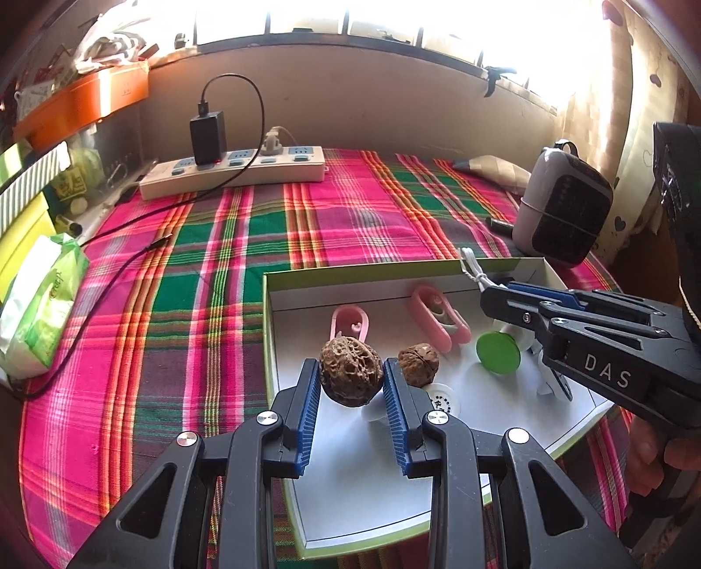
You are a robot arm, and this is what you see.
I want to know how far the walnut seen at 351,368 is from the plaid cloth seen at 169,358. A rough figure will do. Reply in plain English. Straight-line distance, the walnut seen at 351,368 to the plaid cloth seen at 169,358: 12 cm.
With the gripper opened to 5 cm, will the walnut seen at 351,368 fit between the fingers? Yes or no? yes
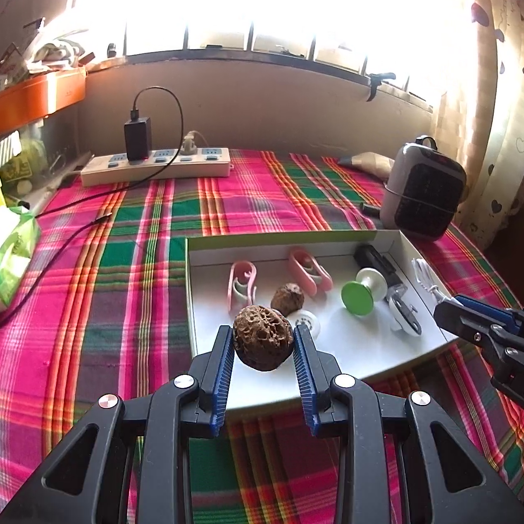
I want to know how far the plaid cloth seen at 102,325 is from the walnut seen at 263,334. A rough figure will do. Reply in plain English. Straight-line distance, the plaid cloth seen at 102,325 to the walnut seen at 263,334: 15 cm.
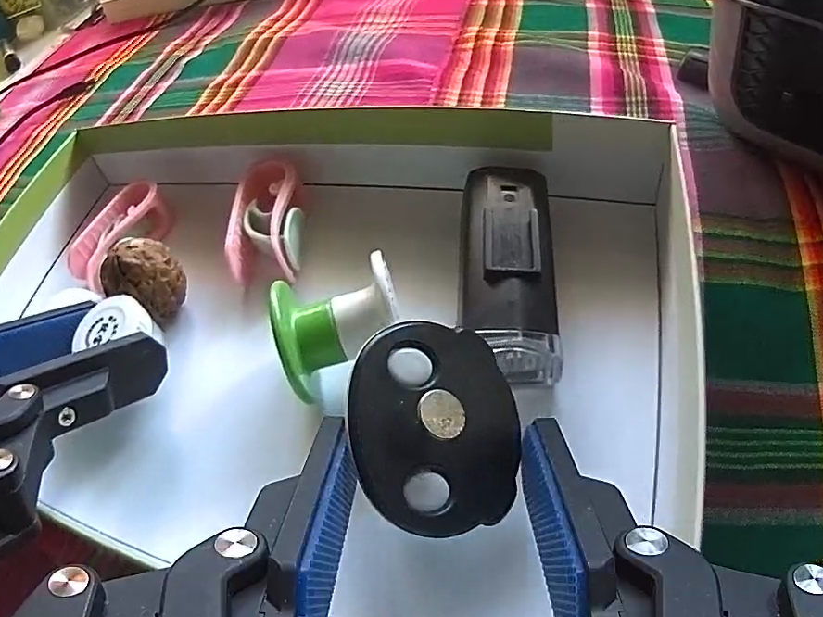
I want to know how far the box seen at 171,470 is from the black disc seen at 435,436. A rough figure will do. Reply in plain English. Straight-line distance, the box seen at 171,470 to the black disc seen at 435,436: 8 cm.
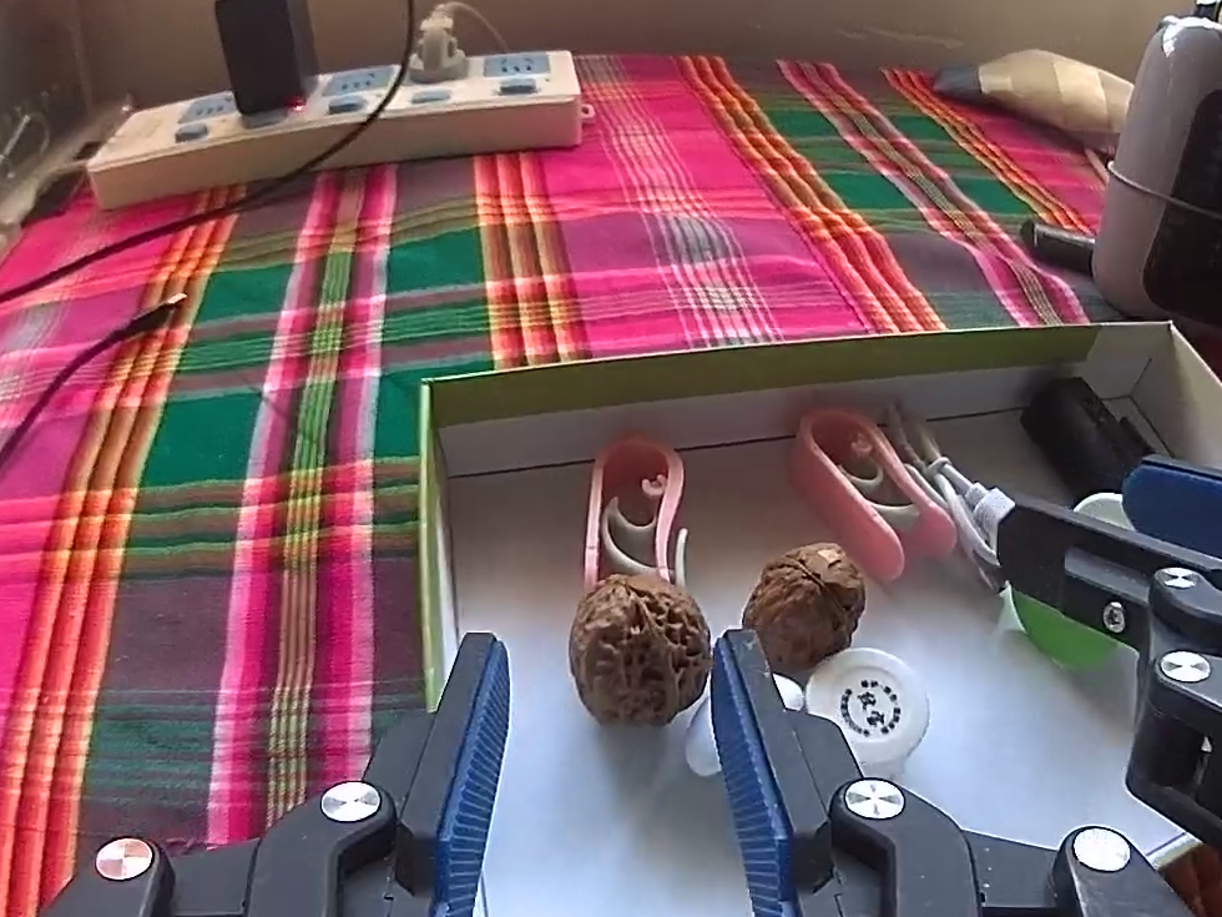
I want to know how far the walnut seen at 637,631 is from the pink-and-mint clip seen at 872,502. A rough figure will do. Reply in plain English. Straight-line distance, the walnut seen at 637,631 to the pink-and-mint clip seen at 872,502: 8 cm.
